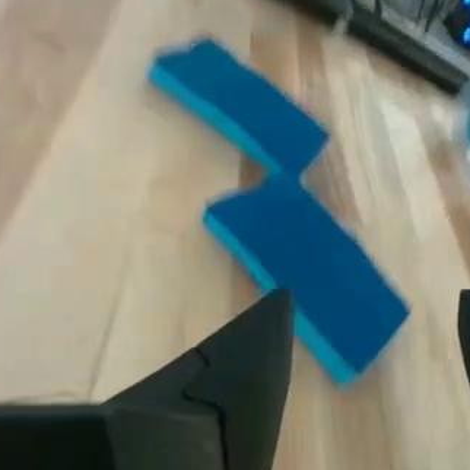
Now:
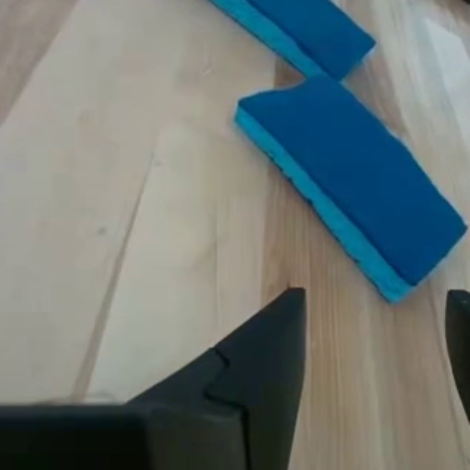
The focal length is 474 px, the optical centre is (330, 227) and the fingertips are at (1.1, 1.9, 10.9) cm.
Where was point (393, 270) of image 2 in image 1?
[341, 358]
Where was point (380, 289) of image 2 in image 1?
[330, 375]
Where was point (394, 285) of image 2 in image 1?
[342, 372]
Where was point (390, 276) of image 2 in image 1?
[339, 363]
